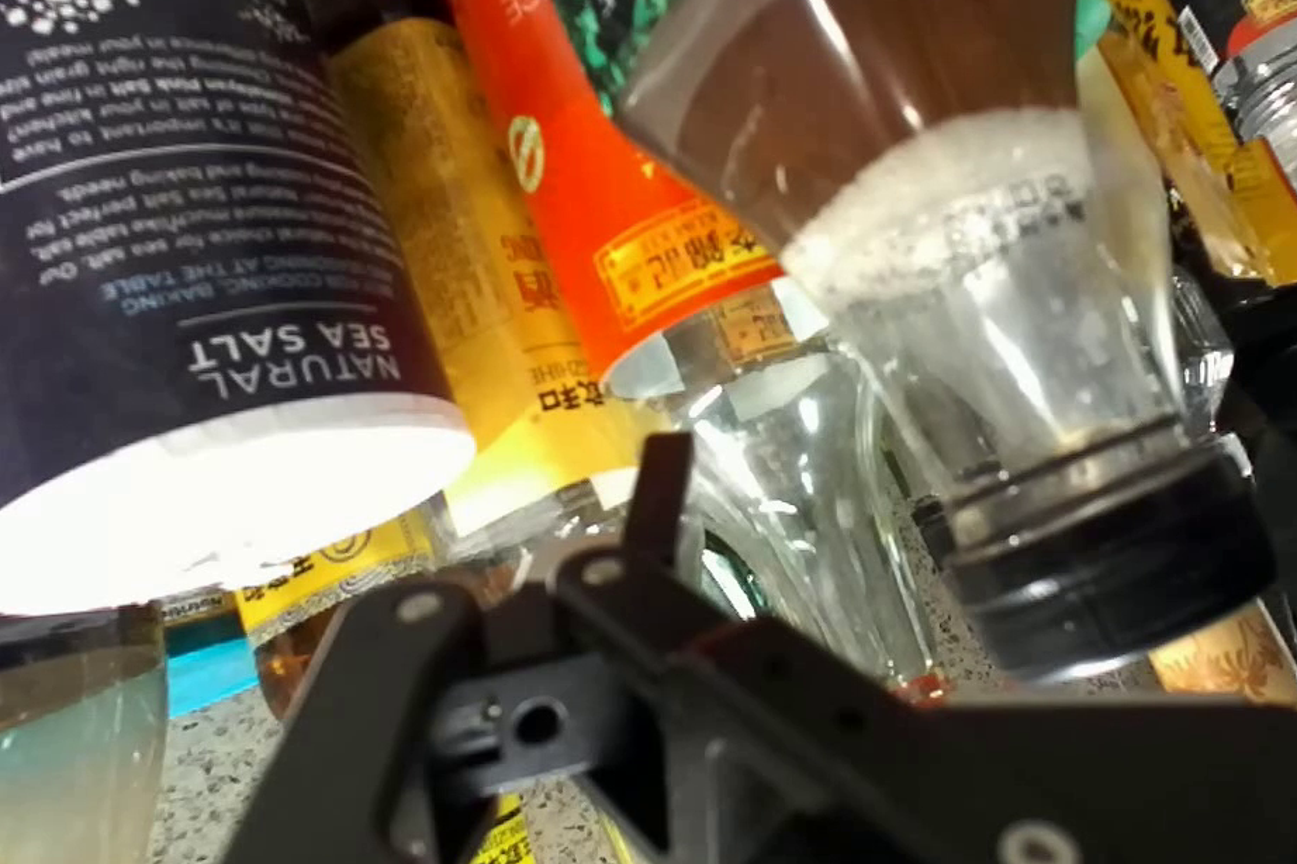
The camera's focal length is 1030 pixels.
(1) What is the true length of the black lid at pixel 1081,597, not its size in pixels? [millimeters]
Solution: About 38 mm.
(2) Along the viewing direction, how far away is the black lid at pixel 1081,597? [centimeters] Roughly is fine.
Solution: Approximately 12 cm.
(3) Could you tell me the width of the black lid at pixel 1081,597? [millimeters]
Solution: roughly 17 mm
